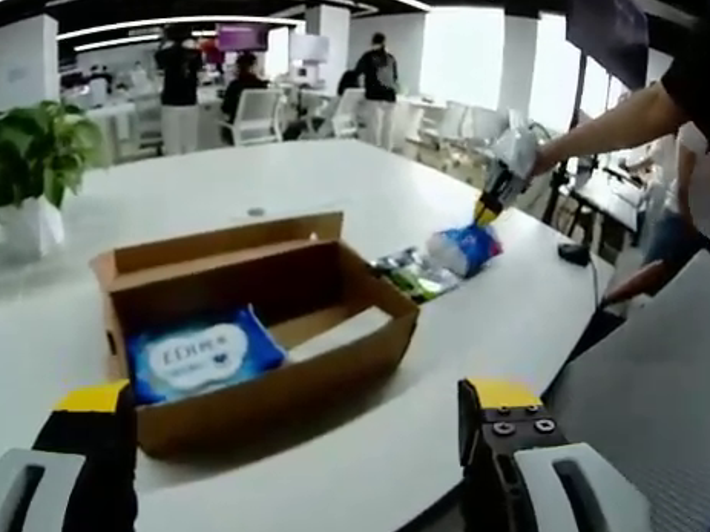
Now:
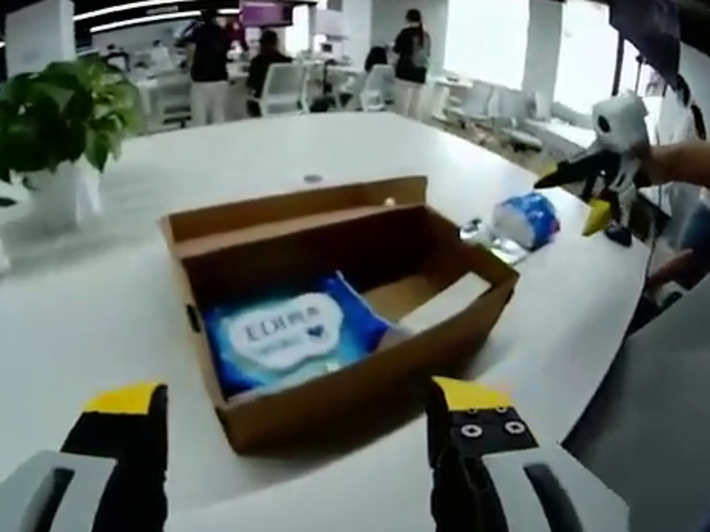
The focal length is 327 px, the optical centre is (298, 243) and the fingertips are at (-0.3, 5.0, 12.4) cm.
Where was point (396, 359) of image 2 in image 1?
[275, 385]
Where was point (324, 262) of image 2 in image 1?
[240, 295]
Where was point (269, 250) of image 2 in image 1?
[187, 285]
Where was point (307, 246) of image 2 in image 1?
[223, 280]
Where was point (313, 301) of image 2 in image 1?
[223, 331]
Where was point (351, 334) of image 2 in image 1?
[252, 362]
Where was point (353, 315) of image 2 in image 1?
[256, 344]
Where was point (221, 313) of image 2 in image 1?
[146, 339]
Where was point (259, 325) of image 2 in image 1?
[174, 351]
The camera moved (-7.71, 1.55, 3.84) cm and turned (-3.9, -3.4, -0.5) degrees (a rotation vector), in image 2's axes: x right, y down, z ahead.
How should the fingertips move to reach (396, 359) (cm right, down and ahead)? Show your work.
In image 1: (275, 385)
Lens distortion: too large to triangulate
Estimated depth ≈ 22.2 cm
Right of the camera ≈ 7.2 cm
Down from the camera ≈ 8.5 cm
From the fingertips = (right, down, depth) - fingertips = (7.2, 8.5, 22.2) - (-0.3, 5.0, 12.4) = (7.5, 3.5, 9.8) cm
Would closing now pinch that exact spot? no
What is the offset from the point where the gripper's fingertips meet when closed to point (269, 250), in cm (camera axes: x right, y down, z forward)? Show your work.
In image 1: (187, 285)
Lens distortion: too large to triangulate
Estimated depth ≈ 31.5 cm
Right of the camera = (x - centre x) * depth / focal length = (269 - 298) * 31.5 / 327 = -2.8 cm
Down from the camera = (y - centre y) * depth / focal length = (250 - 243) * 31.5 / 327 = 0.7 cm
From the fingertips = (right, down, depth) - fingertips = (-2.8, 0.7, 31.5) - (-0.3, 5.0, 12.4) = (-2.5, -4.3, 19.1) cm
Would closing now pinch that exact spot? no
